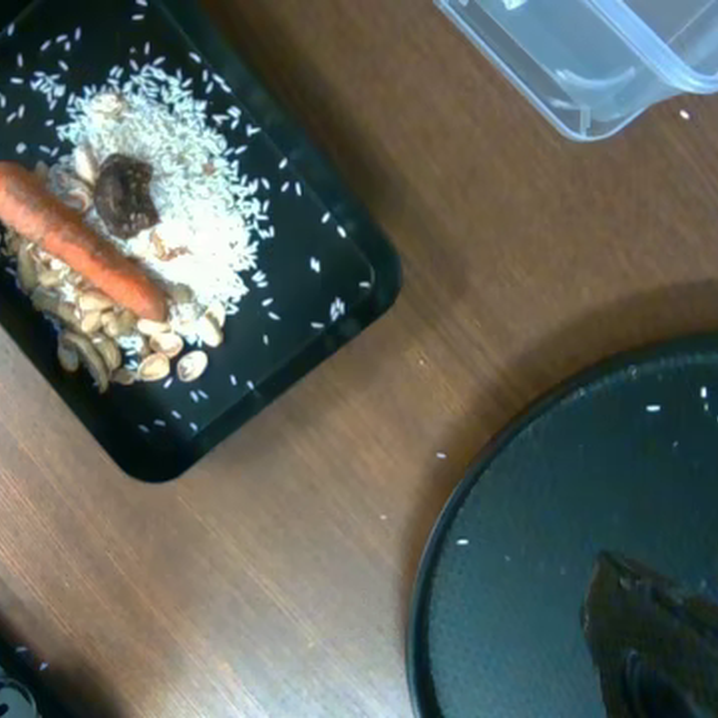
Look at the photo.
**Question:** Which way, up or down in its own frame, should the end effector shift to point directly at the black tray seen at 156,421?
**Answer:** down

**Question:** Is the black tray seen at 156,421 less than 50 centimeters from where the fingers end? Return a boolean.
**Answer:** true

